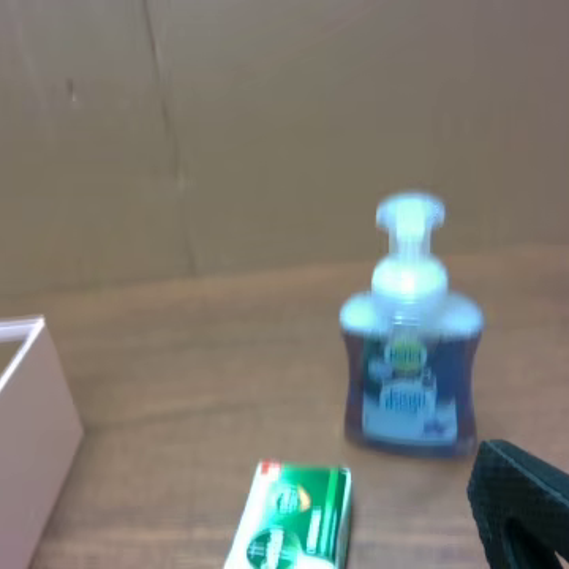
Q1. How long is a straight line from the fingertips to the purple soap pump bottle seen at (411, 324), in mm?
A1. 213

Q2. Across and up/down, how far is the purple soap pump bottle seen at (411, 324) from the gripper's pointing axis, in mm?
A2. right: 104; down: 66

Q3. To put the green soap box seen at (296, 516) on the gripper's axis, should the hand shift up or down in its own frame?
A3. down

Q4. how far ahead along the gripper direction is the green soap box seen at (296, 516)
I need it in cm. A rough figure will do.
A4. 12

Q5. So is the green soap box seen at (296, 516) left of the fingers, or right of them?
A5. right

